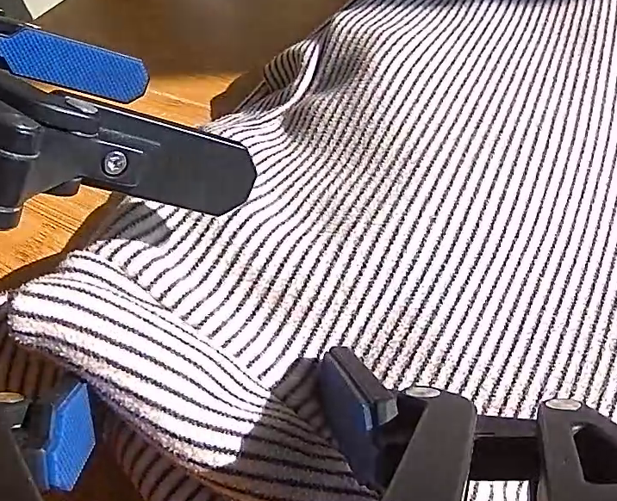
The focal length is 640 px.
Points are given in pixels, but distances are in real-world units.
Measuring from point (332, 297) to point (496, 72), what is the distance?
0.116 metres

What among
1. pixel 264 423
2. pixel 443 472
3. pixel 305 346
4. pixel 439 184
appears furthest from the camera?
pixel 439 184

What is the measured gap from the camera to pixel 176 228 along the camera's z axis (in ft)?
0.605

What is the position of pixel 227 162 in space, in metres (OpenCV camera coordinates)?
(-0.019, -0.021, 0.150)

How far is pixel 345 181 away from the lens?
0.676ft

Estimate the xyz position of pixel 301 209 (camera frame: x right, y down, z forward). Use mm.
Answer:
(-2, -13, 199)

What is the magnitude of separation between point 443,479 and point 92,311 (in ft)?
0.260

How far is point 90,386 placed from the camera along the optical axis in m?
0.121

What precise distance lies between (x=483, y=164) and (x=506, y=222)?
2.4 centimetres

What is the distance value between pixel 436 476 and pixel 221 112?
0.232 m

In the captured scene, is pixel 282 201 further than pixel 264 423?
Yes

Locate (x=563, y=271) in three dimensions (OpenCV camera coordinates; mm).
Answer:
(75, 7, 178)

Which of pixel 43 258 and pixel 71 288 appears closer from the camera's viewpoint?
pixel 71 288

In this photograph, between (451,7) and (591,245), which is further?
(451,7)

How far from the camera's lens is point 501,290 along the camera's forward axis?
176 mm

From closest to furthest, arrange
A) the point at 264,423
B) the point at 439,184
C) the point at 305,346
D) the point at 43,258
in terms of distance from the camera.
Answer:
1. the point at 264,423
2. the point at 305,346
3. the point at 439,184
4. the point at 43,258

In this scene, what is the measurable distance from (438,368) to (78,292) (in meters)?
0.091

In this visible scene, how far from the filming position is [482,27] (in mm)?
251

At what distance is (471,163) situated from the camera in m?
0.202

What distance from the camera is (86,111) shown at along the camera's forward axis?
0.426ft

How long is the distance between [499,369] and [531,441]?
0.072 meters

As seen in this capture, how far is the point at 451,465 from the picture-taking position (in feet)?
0.259

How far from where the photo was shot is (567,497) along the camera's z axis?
68 millimetres
